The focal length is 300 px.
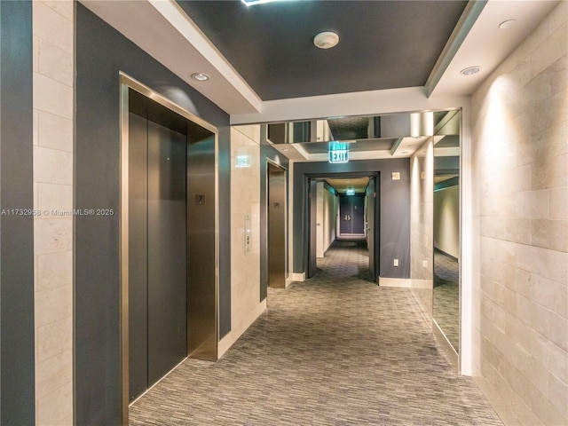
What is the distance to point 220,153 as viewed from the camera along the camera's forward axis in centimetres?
322

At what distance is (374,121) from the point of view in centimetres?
311

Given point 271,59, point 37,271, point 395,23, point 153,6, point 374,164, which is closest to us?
point 37,271

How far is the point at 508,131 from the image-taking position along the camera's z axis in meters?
2.10

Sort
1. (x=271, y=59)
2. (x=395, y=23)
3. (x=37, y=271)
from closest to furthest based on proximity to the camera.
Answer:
(x=37, y=271) < (x=395, y=23) < (x=271, y=59)

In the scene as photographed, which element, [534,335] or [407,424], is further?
[407,424]

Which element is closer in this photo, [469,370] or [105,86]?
[105,86]

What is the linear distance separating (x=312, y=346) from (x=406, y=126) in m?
2.63

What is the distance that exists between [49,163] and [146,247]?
1.29 metres

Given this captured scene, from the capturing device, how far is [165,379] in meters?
2.78

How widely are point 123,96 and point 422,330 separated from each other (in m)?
4.12

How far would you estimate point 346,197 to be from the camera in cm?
1930

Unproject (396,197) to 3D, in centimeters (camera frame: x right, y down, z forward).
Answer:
(231, -32, 621)

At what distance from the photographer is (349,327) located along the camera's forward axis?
398 centimetres

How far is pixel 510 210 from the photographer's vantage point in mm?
2068

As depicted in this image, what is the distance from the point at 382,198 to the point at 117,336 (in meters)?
5.49

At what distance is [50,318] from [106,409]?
73 cm

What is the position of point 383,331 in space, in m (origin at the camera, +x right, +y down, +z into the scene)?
(1.28, 1.52, 3.88)

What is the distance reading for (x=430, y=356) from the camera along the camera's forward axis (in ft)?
10.5

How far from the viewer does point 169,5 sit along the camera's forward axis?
68.4 inches

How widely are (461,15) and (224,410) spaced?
3.18 meters

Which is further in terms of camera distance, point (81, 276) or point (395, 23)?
point (395, 23)

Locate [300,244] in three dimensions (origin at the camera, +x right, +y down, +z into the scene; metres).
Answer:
(0.36, 0.69, 6.59)
